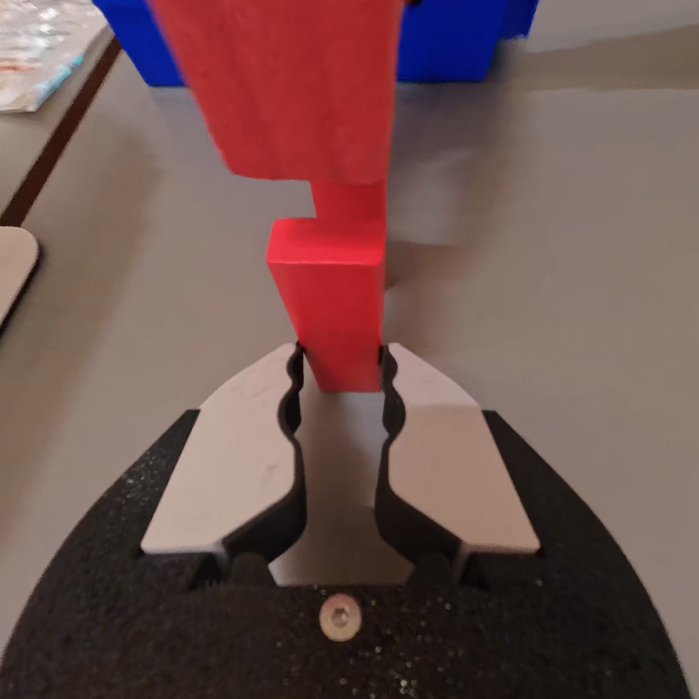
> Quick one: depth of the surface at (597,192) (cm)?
Roughly 21.1 centimeters from the viewpoint.
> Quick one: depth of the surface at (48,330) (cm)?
Roughly 19.8 centimeters from the viewpoint.
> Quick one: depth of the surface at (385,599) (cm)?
Roughly 4.8 centimeters from the viewpoint.
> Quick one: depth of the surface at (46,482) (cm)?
Roughly 15.8 centimeters from the viewpoint.
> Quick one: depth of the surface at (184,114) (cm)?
Roughly 28.2 centimeters from the viewpoint.
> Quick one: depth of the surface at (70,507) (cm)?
Roughly 15.2 centimeters from the viewpoint.
